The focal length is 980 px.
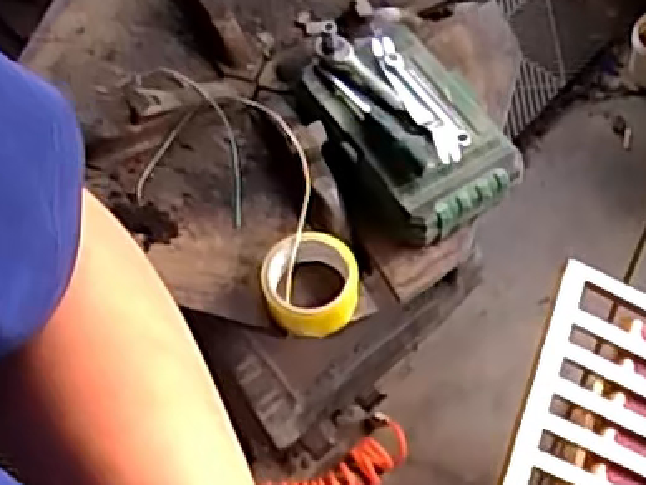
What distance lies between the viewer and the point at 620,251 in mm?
1665

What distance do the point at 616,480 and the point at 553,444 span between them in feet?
0.282

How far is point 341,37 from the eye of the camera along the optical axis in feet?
3.251

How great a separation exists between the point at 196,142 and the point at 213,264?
142 mm

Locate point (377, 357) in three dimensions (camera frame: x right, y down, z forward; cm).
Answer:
(7.3, 15.3, 130.7)

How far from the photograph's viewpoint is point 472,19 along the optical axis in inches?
42.70

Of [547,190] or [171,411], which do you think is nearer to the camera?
[171,411]

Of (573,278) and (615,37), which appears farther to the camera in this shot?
(615,37)

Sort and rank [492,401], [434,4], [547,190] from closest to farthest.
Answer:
[434,4]
[492,401]
[547,190]

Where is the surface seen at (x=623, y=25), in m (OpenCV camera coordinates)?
(0.573, -0.414, 1.838)

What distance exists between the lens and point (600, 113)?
1.772m

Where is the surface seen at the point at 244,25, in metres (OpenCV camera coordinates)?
(-0.086, -0.239, 1.087)

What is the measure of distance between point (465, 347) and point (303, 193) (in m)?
0.696

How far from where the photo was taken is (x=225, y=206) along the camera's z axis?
1.009m

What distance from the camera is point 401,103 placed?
97.6 cm

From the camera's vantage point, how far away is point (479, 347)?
5.264ft

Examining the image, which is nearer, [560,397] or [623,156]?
[560,397]

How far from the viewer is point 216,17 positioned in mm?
1071

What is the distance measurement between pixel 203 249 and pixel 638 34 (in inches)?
41.83

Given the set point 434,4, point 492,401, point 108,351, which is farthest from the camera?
point 492,401

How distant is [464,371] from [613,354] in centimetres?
39.2

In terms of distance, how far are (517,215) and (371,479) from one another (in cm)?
53.2

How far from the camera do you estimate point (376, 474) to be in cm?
149.2
